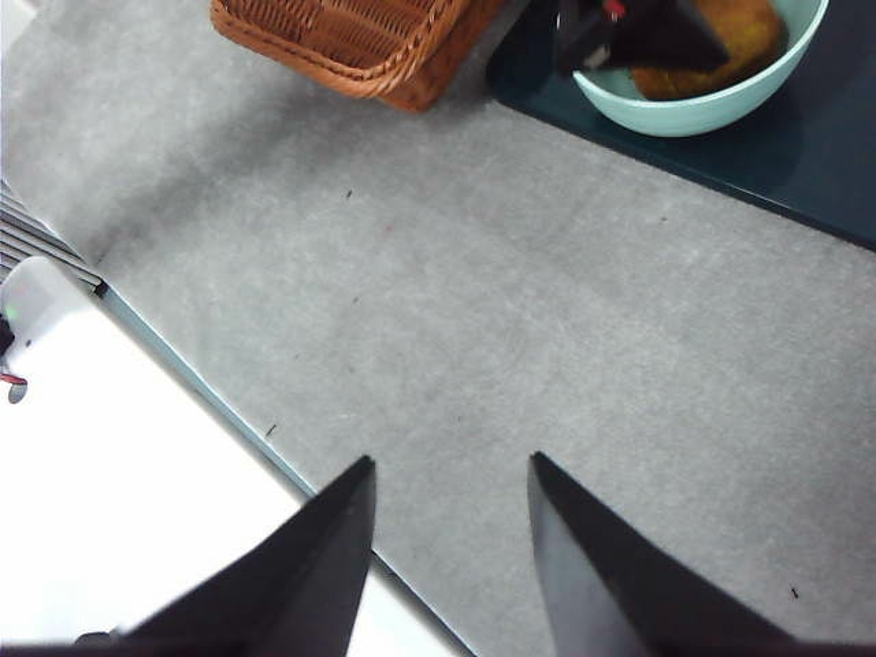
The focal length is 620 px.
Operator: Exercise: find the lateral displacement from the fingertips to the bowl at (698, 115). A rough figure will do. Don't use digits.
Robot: right: eleven centimetres
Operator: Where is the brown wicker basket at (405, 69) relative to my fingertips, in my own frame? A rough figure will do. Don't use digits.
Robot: left: two centimetres; up: eight centimetres; forward: twenty-six centimetres
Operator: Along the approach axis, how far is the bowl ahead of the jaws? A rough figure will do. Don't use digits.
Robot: nineteen centimetres
